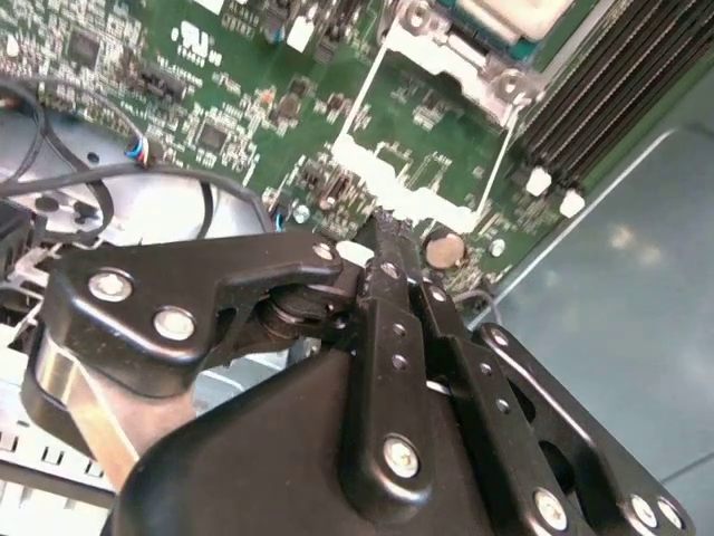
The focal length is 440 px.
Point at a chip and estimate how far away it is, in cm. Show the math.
Location: (83, 47)
Endpoints: (78, 65), (87, 35)
Size in pixels = √((87 − 78)² + (65 − 35)²) = 31 px
Actual size ≈ 1.3 cm
Depth = focal length × actual size / size in pixels = 440 × 1.3 / 31 = 18.5 cm
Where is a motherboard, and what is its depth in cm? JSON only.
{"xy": [243, 88], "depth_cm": 18.4}
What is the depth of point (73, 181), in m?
0.188
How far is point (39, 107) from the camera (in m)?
0.181
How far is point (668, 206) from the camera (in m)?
0.171
